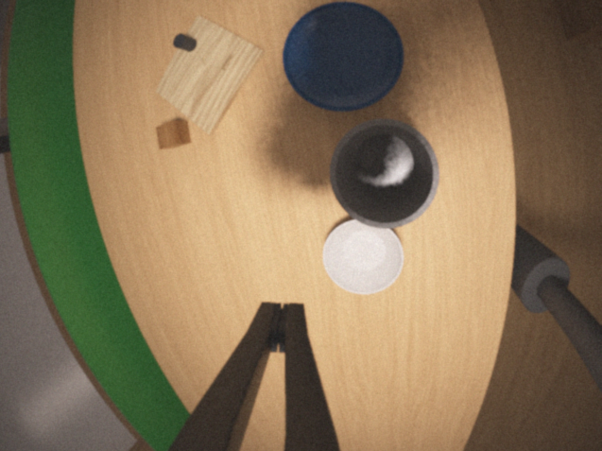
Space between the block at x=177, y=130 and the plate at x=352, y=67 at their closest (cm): 17 cm
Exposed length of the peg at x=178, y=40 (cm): 3 cm
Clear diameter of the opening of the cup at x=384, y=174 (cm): 8 cm
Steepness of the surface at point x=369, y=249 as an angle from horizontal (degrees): 0°
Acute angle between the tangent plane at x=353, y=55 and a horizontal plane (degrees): 0°
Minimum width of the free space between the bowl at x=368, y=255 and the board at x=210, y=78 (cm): 22 cm
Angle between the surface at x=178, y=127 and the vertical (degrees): 1°
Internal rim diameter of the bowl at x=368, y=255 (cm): 10 cm
